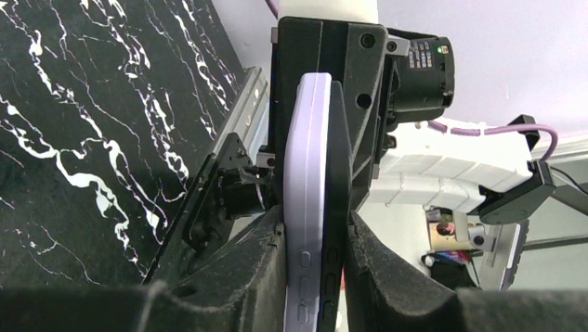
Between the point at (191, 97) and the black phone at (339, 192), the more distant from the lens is the point at (191, 97).
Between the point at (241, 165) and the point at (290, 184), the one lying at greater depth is the point at (241, 165).
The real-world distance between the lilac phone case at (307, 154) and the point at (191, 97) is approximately 419 millimetres.
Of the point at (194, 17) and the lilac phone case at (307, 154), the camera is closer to the lilac phone case at (307, 154).
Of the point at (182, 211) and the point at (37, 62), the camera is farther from the point at (182, 211).
